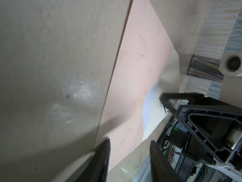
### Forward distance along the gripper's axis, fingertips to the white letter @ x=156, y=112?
~0.085 metres

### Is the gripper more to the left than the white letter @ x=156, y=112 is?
yes

